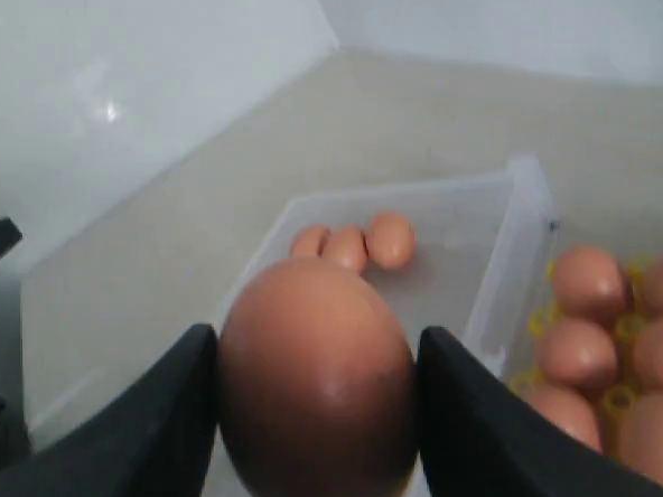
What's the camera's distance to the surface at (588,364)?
297 mm
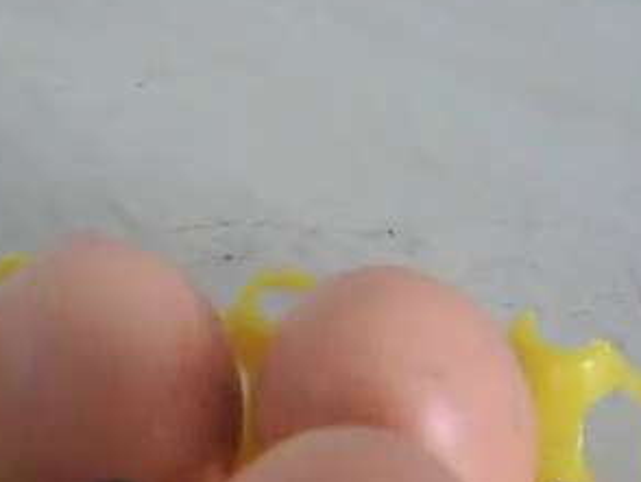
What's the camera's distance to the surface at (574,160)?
271 mm
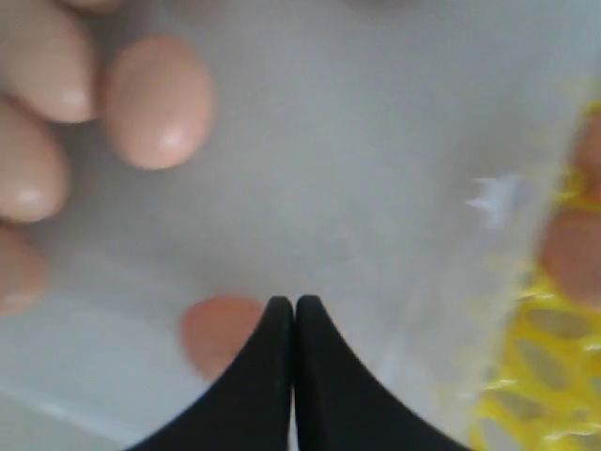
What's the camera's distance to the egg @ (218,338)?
218 mm
